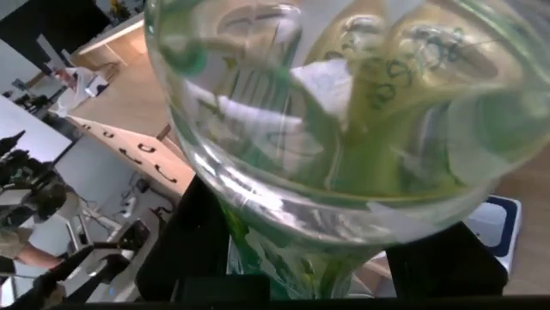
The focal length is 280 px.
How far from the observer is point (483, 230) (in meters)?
0.43

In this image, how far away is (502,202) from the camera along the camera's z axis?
18.43 inches

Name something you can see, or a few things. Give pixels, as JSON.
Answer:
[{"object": "bottle", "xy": [344, 128]}]
